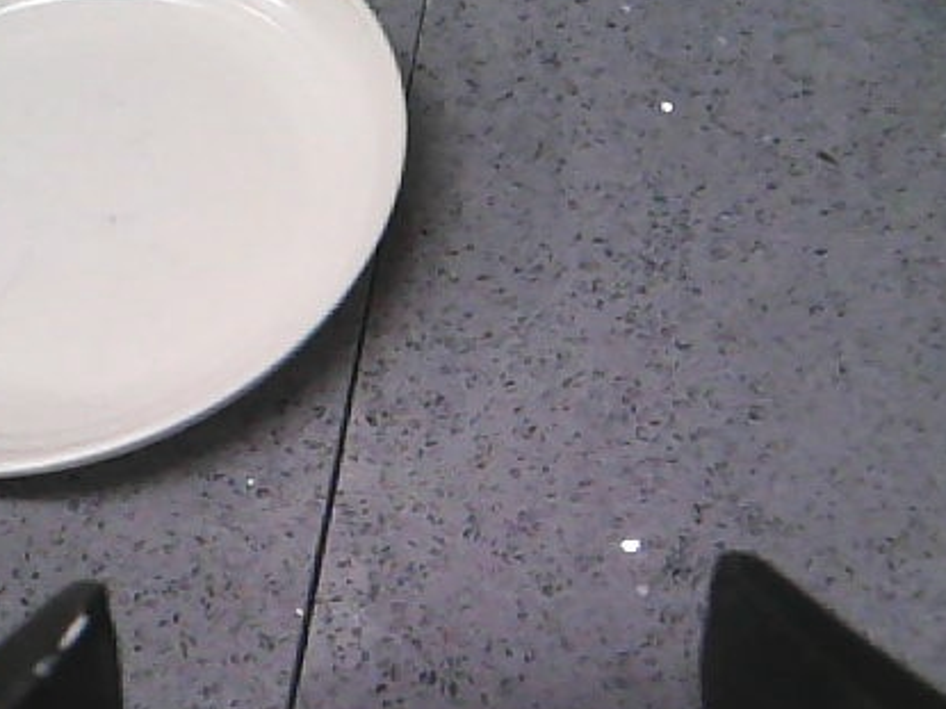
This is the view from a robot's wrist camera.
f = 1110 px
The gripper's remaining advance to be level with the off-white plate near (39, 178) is 0.227 m.
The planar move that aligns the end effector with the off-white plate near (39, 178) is 0.107 m left and 0.002 m up.
